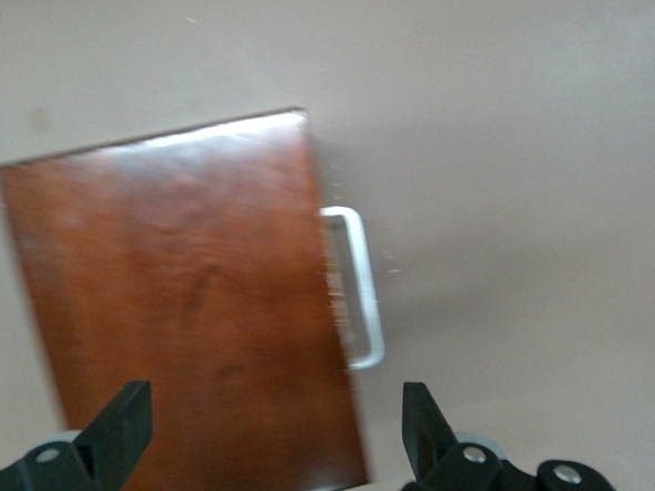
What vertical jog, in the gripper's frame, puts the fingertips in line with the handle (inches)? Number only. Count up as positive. 1.6
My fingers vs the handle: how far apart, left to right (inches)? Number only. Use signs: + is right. 2.8
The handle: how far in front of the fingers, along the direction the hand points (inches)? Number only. 16.2
